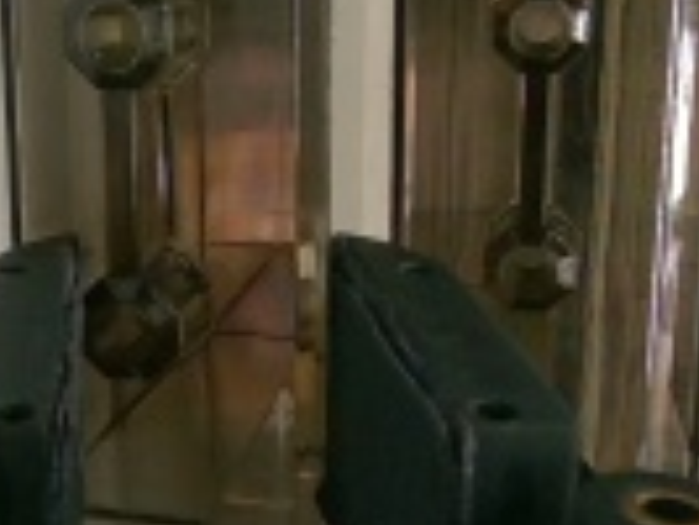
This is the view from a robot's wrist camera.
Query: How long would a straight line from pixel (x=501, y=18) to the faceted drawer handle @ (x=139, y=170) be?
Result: Approximately 4.6 centimetres
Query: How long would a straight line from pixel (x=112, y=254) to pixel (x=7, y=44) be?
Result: Approximately 2.0 centimetres
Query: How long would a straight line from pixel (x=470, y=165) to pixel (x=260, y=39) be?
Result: Approximately 3.9 centimetres
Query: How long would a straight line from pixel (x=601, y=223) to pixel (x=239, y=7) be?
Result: Approximately 5.4 centimetres
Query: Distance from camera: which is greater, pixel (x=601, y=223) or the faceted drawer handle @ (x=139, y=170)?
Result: Pixel (x=601, y=223)
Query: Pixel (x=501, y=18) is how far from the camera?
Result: Approximately 12.3 centimetres
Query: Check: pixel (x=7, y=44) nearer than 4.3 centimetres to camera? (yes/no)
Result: No
